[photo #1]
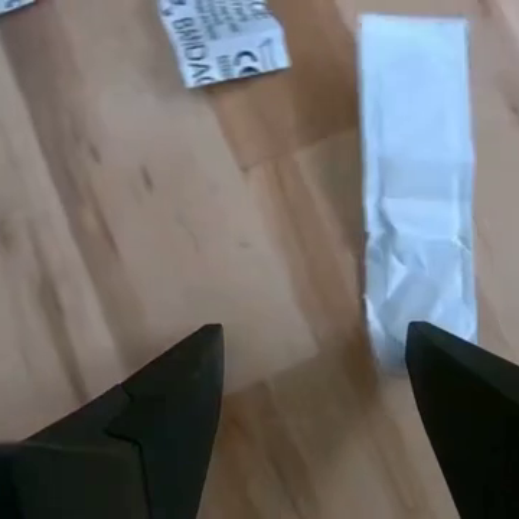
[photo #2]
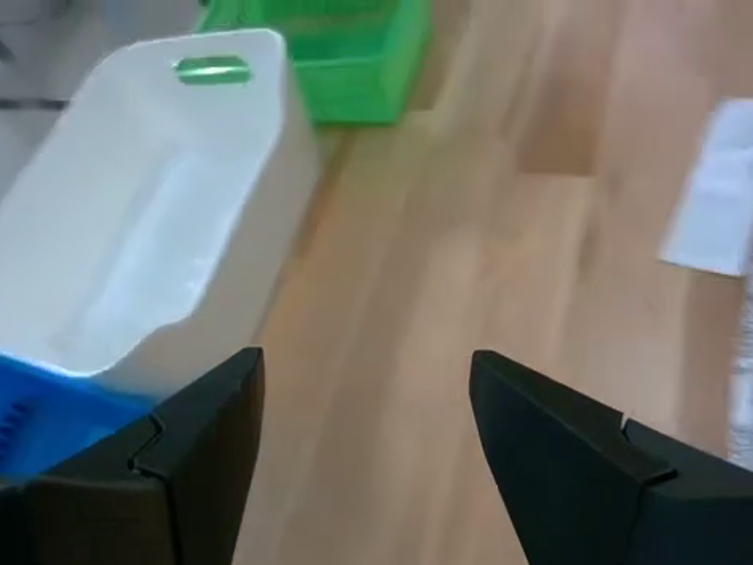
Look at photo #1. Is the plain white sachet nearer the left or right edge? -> Right
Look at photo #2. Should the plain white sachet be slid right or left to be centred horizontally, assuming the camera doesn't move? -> Left
